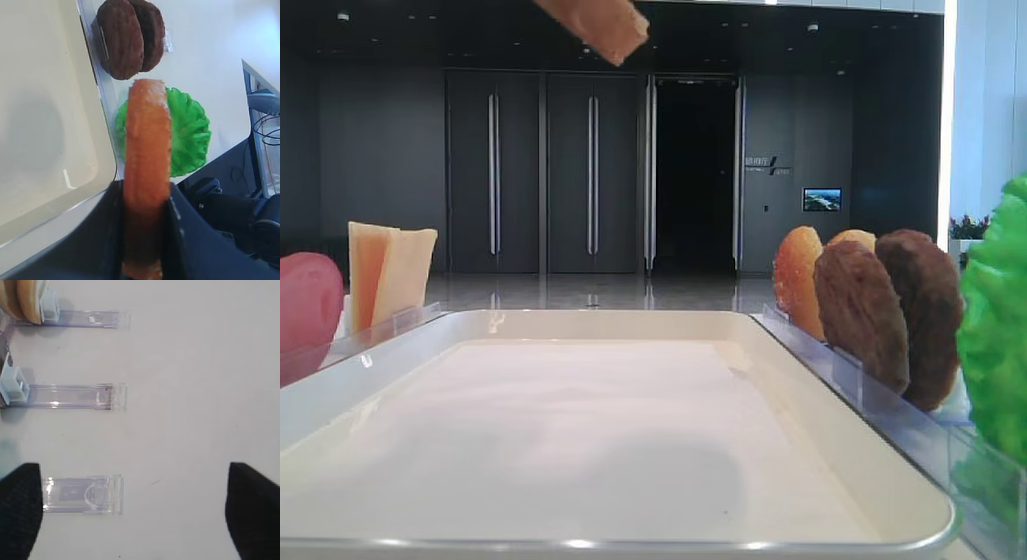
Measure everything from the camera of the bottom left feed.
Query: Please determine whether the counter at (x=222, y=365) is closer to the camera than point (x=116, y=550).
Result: No
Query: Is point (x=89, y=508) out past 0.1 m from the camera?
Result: Yes
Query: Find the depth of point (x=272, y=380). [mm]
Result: About 410 mm.
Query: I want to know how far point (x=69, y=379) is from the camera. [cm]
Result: 39.0 cm, roughly.
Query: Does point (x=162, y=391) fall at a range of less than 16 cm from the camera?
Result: No
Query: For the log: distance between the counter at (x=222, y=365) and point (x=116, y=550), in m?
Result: Roughly 0.258 m.
